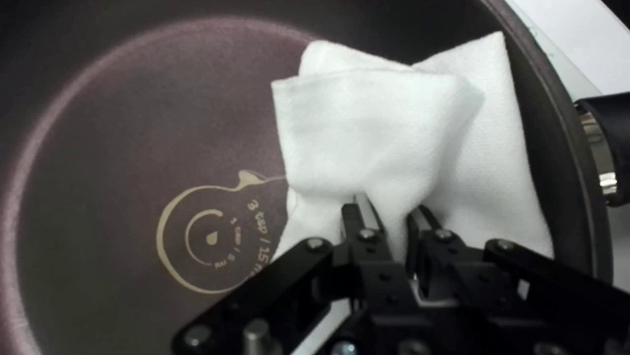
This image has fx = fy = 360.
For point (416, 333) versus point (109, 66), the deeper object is point (109, 66).
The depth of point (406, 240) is 150 mm.
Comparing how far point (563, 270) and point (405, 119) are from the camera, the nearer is point (563, 270).
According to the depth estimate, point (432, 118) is 138 mm from the camera.
